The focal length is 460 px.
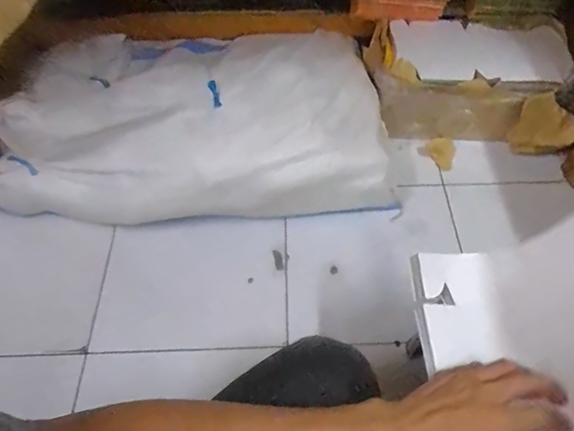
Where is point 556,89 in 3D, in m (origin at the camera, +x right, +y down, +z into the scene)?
(0.485, -0.227, 0.804)

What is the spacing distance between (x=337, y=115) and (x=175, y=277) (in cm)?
38.7

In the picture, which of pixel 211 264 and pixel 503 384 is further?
pixel 211 264

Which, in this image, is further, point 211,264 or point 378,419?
point 211,264

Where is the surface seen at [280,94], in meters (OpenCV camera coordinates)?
(-0.011, -0.203, 0.764)

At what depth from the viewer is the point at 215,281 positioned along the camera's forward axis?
764 millimetres

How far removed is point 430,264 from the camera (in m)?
0.508

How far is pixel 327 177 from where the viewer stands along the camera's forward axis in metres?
0.774

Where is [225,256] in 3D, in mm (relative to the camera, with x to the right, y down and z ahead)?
(-105, 69, 779)

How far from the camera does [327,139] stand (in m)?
0.766

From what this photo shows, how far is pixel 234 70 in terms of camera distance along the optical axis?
31.49 inches

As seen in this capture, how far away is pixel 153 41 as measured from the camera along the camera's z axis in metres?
0.892

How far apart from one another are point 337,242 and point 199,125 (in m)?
0.303

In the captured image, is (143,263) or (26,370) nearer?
(26,370)

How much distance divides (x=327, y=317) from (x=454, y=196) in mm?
353

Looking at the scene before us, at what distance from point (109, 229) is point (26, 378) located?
0.853ft

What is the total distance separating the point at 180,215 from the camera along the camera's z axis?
0.773 meters

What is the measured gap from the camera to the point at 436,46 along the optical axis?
37.59 inches

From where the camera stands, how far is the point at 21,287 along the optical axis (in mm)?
891

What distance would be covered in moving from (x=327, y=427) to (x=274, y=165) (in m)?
0.452

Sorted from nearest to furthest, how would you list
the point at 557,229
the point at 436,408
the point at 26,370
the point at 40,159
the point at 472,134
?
1. the point at 436,408
2. the point at 557,229
3. the point at 26,370
4. the point at 40,159
5. the point at 472,134

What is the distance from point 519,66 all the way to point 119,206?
88.0 centimetres

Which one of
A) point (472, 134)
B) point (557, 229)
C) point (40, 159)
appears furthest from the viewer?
point (472, 134)
